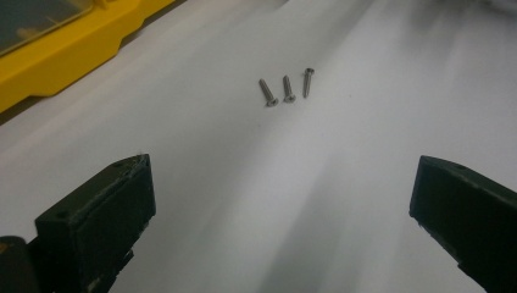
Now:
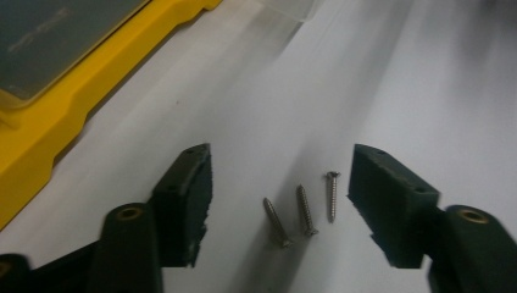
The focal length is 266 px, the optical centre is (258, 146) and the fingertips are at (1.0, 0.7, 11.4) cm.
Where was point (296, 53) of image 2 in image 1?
[290, 8]
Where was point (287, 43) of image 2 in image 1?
[283, 3]
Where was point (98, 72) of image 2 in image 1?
out of view
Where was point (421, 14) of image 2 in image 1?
out of view
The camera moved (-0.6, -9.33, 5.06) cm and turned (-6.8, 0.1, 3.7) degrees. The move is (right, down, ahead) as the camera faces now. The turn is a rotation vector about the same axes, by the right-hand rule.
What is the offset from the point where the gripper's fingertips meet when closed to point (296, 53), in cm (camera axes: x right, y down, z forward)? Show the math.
Same point in image 1: (290, 8)
Lens distortion: small
Without the rotation = (290, 8) rotated by (6.8, -0.1, -3.7) degrees = (281, -37)
Parallax in y = -37 - 53 = -90 px
Pixels from centre = -37 - 146 = -183 px
Depth = (focal length × move down - pixels from centre × move ahead) / parallax = (266 × (-9.33) - (-183) × 5.06) / (-90) = (-2481.78 - (-925.98)) / (-90) = -1555.8 / (-90) = 17.3 cm
Right of the camera = (x - centre x) × depth / focal length = (296 - 258) × 17.3 / 266 = 2.5 cm
Down from the camera = (y - centre y) × depth / focal length = (53 - 146) × 17.3 / 266 = -6.0 cm
From the fingertips = (right, down, depth) - fingertips = (2.5, -6.0, 17.3) - (1.0, 0.7, 11.4) = (1.5, -6.7, 5.9) cm
Is that point where the fingertips would close? no
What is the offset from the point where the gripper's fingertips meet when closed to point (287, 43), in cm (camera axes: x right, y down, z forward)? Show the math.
Same point in image 1: (283, 3)
Lens distortion: small
Without the rotation = (283, 3) rotated by (6.8, -0.1, -3.7) degrees = (273, -42)
Parallax in y = -42 - 43 = -85 px
Pixels from centre = -42 - 146 = -188 px
Depth = (focal length × move down - pixels from centre × move ahead) / parallax = (266 × (-9.33) - (-188) × 5.06) / (-85) = (-2481.78 - (-951.28)) / (-85) = -1530.5 / (-85) = 18.0 cm
Right of the camera = (x - centre x) × depth / focal length = (287 - 258) × 18.0 / 266 = 2.0 cm
Down from the camera = (y - centre y) × depth / focal length = (43 - 146) × 18.0 / 266 = -7.0 cm
From the fingertips = (right, down, depth) - fingertips = (2.0, -7.0, 18.0) - (1.0, 0.7, 11.4) = (1.0, -7.7, 6.6) cm
Is that point where the fingertips would close? no
